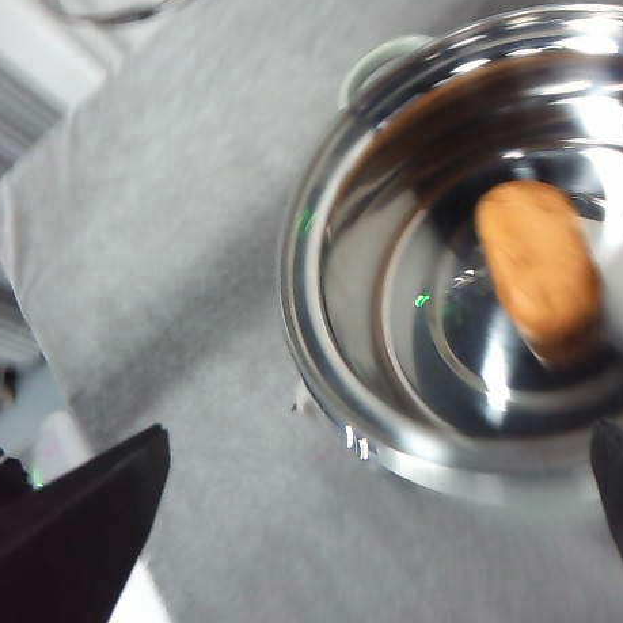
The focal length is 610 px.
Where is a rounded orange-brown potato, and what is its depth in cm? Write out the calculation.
Position in the image: (542, 269)
Edges: (510, 181), (574, 359)
Size in pixels = √((574 - 510)² + (359 - 181)²) = 189 px
Actual size ≈ 10.0 cm
Depth = focal length × actual size / size in pixels = 610 × 10.0 / 189 = 32.3 cm
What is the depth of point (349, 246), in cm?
33.0
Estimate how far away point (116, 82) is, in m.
0.684
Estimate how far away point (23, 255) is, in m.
0.624
